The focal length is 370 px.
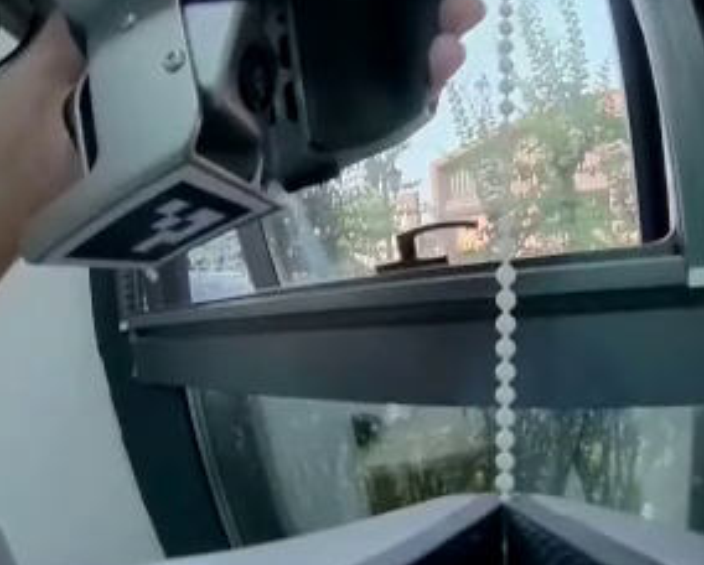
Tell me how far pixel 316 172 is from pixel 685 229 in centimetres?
17.6

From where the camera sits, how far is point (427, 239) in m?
0.512

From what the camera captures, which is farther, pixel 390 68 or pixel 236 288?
pixel 236 288

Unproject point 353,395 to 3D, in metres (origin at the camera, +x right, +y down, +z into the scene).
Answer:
(-0.002, 0.090, 0.302)

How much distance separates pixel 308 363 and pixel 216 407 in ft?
1.295

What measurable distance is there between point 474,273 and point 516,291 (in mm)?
32

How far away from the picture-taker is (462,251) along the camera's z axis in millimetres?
483

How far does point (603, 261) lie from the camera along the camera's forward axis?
17.3cm

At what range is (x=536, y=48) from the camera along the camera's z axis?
0.361m

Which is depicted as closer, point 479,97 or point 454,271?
point 454,271

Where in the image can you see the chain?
(506,179)

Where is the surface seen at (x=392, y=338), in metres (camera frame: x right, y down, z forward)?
(0.028, 0.040, 0.273)

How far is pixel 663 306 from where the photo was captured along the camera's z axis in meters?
0.157

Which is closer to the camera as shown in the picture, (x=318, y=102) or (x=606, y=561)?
(x=606, y=561)

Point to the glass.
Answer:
(558,152)

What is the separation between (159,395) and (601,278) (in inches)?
24.76

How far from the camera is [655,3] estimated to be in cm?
14.0

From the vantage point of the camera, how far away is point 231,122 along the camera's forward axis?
3.56 inches

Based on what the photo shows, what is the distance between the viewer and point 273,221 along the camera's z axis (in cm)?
72.9
